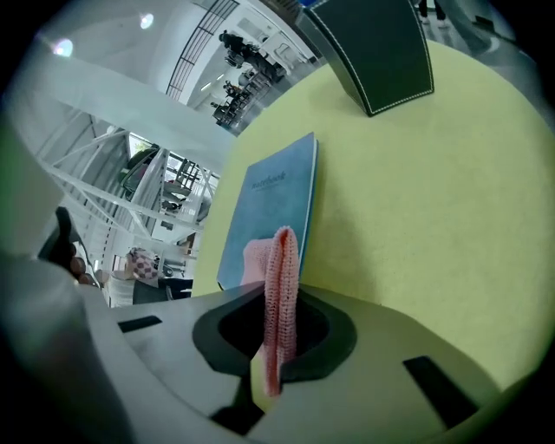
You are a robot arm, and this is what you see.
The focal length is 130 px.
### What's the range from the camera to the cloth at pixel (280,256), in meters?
Around 0.090 m.

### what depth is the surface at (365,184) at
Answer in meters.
Maybe 0.094 m.

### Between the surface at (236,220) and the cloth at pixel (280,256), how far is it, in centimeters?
About 13.5 cm.

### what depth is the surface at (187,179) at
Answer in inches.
Looks like 140.8 in.

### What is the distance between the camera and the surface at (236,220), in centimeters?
The surface at (236,220) sits about 20.4 cm away.

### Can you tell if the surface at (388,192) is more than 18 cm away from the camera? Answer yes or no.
No

